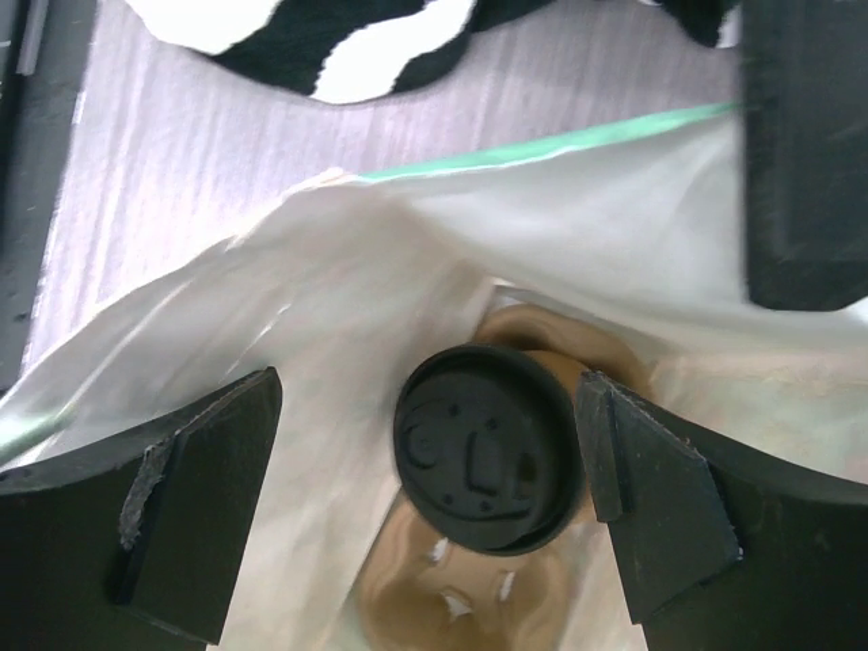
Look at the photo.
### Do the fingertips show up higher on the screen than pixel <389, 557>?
yes

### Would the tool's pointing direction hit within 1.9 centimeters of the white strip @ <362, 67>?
no

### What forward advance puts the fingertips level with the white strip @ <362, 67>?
21.4 centimeters

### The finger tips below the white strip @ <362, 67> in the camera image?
yes

